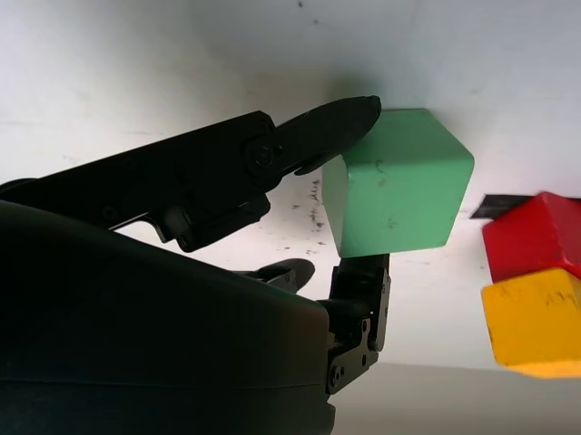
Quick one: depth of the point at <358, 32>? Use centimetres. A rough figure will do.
Approximately 14 centimetres
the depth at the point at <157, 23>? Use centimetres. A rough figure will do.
Approximately 14 centimetres
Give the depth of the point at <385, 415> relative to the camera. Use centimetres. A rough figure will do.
Approximately 71 centimetres
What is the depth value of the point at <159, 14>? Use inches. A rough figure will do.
Approximately 5 inches
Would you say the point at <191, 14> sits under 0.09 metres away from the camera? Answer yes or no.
No
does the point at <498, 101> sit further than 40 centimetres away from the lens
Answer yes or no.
No
